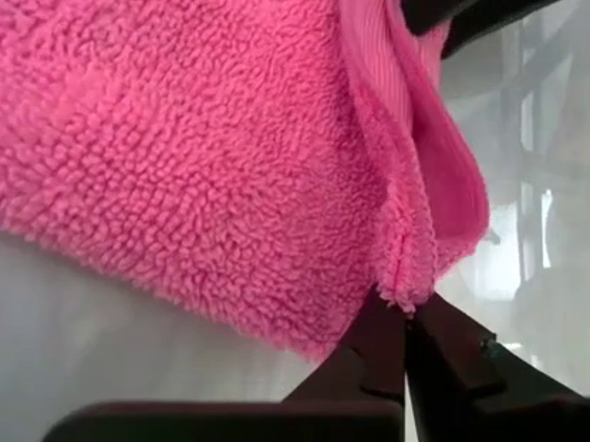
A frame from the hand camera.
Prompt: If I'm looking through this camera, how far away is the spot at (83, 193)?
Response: 10.3 cm.

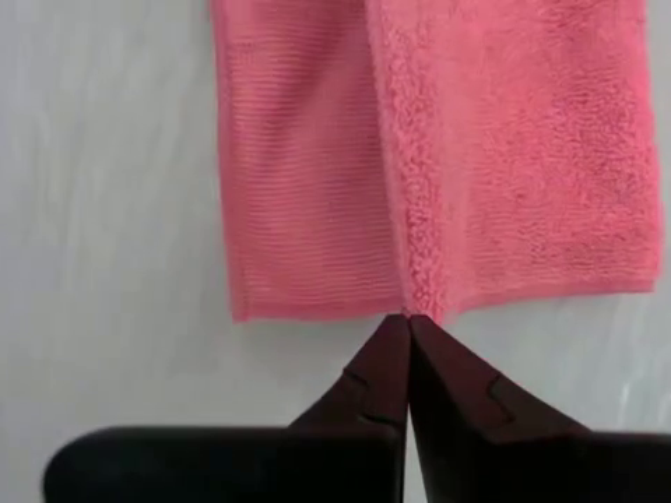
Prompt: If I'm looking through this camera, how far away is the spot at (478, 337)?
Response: 16.8 cm.

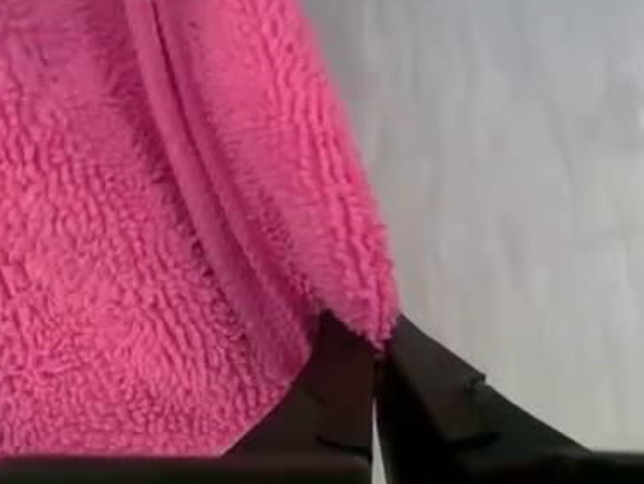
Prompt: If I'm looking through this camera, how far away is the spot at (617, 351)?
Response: 13.4 cm.

